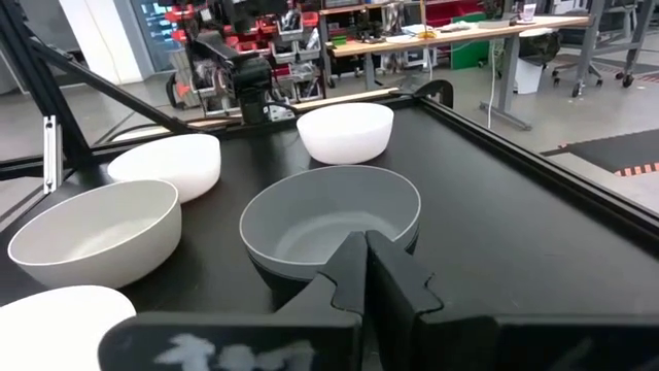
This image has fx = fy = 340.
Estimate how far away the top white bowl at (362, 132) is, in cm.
54.2
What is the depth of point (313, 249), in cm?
33.7
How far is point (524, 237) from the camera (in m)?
0.338
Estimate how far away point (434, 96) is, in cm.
75.9
